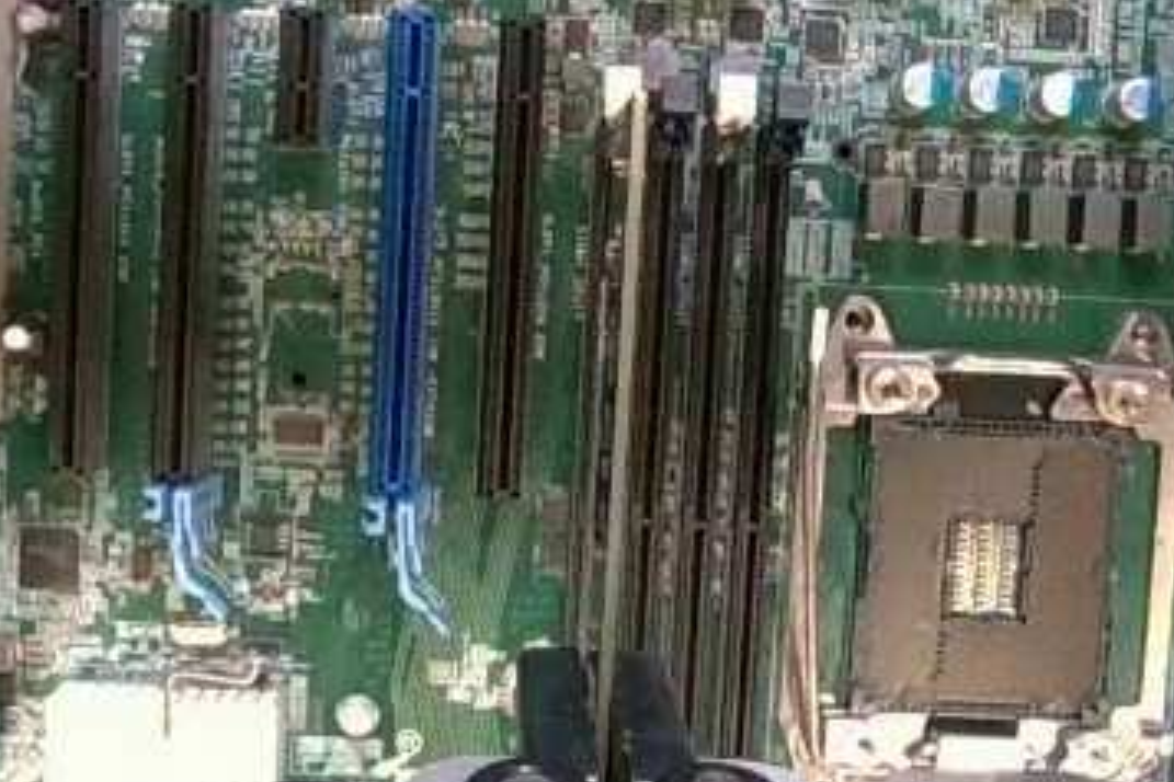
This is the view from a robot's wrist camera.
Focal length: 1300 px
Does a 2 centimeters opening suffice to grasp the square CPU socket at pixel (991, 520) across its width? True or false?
false
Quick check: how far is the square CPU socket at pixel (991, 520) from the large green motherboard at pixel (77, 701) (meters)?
Around 0.178 meters, point to point.
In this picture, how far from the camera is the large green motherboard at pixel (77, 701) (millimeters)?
Maybe 245 millimeters.
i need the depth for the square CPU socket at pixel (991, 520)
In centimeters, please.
Maybe 24.9 centimeters.
